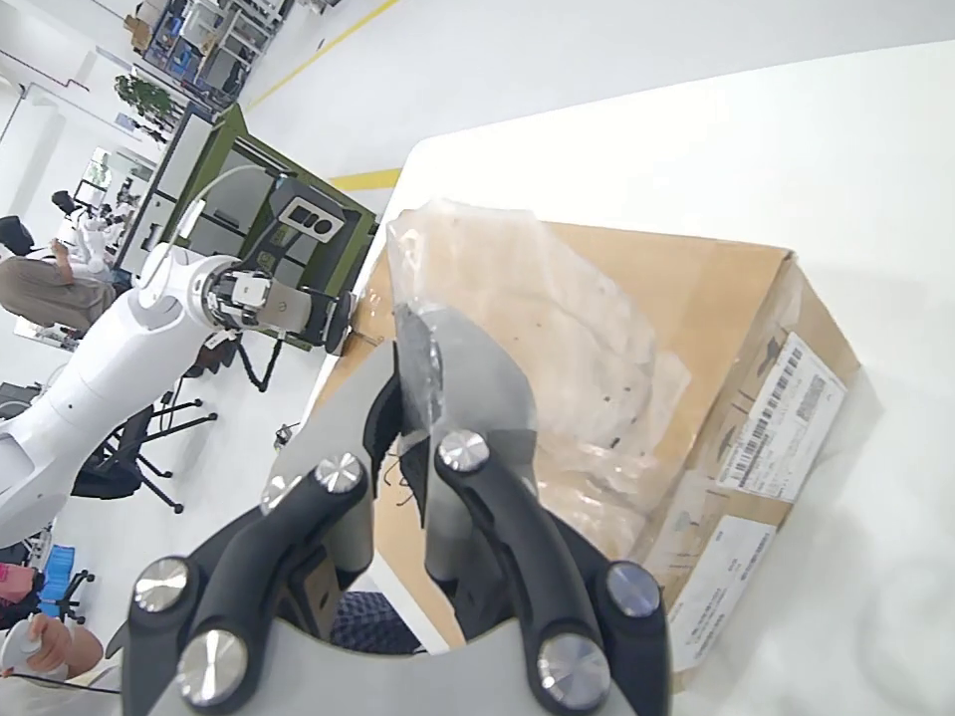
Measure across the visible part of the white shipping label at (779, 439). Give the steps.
Real span ≈ 7.6 cm
Endpoints: (754, 493), (819, 358)
Span in pixels = sqrt((819 - 754)^2 + (493 - 358)^2) = 150 px
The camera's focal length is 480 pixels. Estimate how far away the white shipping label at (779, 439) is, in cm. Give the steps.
Depth = focal length * real span / span in pixels = 480 * 7.6 / 150 = 24.3 cm
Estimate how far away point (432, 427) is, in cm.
10.0
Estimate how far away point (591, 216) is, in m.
0.472
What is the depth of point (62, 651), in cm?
75.7
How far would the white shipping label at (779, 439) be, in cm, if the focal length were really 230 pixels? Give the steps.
Depth = focal length * real span / span in pixels = 230 * 7.6 / 150 = 11.7 cm
